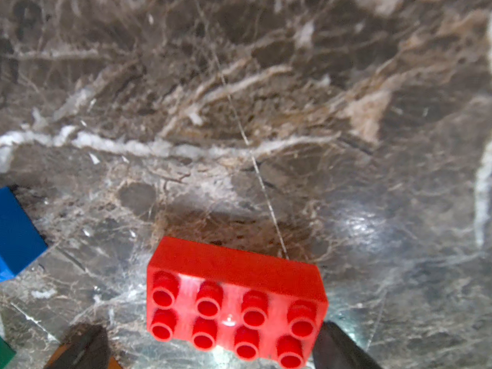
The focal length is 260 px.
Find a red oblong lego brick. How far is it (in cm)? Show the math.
Location: (270, 287)
Edges: (148, 286), (322, 321)
Size in pixels = √((322 − 148)² + (321 − 286)²) = 177 px
Real size ≈ 6.0 cm
Distance = focal length × real size / size in pixels = 260 × 6.0 / 177 = 8.8 cm
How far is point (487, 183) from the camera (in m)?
0.08
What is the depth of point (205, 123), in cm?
8.8
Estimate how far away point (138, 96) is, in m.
0.09
